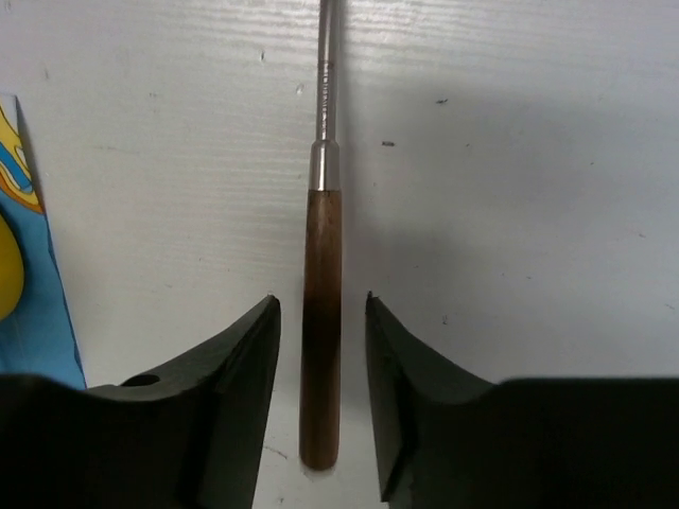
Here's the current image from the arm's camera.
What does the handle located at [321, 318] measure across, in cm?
1.2 cm
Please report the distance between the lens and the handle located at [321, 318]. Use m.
0.127 m
